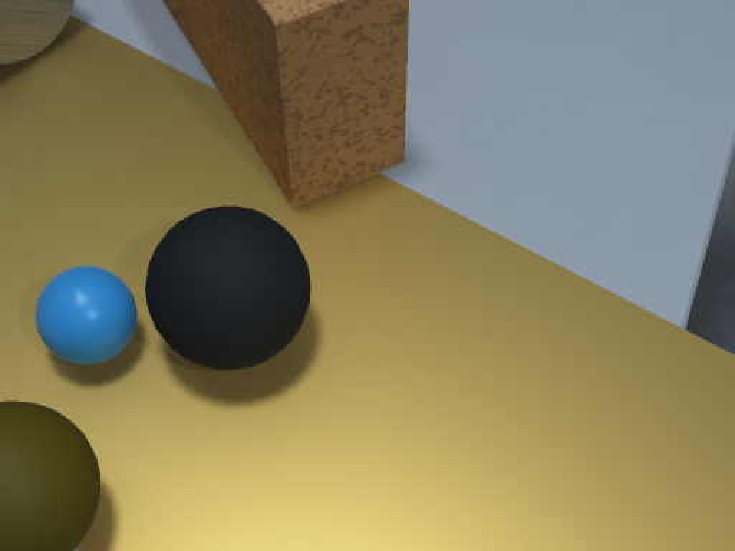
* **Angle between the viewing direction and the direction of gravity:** 35°
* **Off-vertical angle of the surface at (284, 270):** 40°
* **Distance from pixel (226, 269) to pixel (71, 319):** 2.9 inches
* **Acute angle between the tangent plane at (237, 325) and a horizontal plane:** 62°
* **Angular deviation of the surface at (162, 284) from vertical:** 38°
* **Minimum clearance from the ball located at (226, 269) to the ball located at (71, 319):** 0.3 inches
